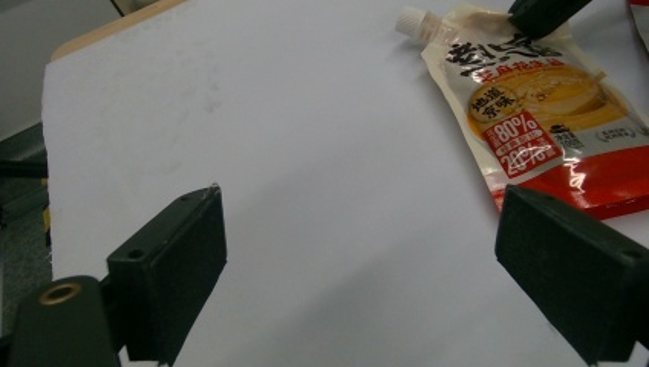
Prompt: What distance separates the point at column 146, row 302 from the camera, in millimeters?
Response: 63 mm from the camera.

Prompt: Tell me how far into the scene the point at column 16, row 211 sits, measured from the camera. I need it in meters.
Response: About 1.111 m.

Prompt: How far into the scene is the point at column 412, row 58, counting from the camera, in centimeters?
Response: 22.8 cm, roughly.

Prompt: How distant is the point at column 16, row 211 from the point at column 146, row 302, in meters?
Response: ~1.454 m

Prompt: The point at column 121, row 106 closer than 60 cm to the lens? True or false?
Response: true

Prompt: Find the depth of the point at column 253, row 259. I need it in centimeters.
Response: About 16.5 cm from the camera.

